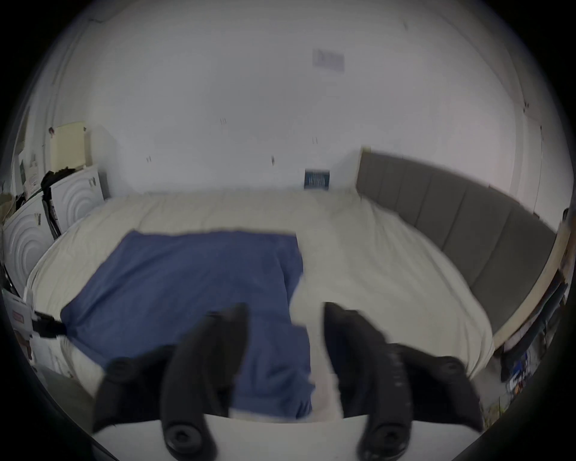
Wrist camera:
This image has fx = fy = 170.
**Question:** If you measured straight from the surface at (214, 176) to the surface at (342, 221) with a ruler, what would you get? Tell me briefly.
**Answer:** That's roughly 92.4 cm.

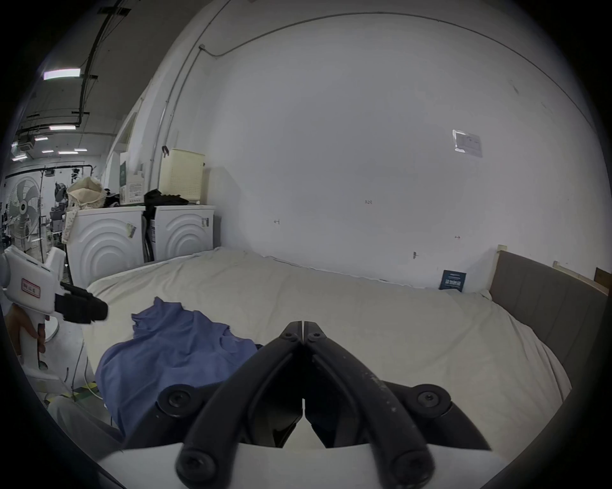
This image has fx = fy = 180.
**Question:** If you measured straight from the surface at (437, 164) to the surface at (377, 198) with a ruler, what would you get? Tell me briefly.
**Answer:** That's roughly 46.4 cm.

